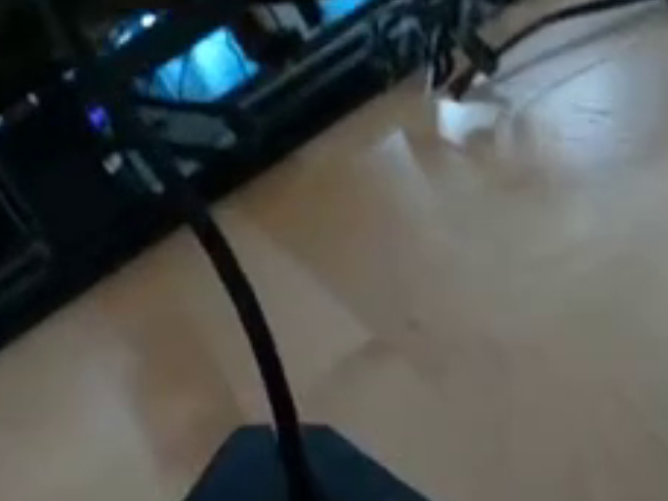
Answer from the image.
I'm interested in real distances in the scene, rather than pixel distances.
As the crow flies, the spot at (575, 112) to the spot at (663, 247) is 0.111m.
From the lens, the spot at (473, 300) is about 0.262m away.
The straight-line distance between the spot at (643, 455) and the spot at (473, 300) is 0.087m.
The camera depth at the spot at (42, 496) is 0.292m.
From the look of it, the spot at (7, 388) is 0.401m from the camera.
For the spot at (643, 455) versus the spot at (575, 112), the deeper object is the spot at (575, 112).
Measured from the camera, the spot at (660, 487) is 0.171m away.
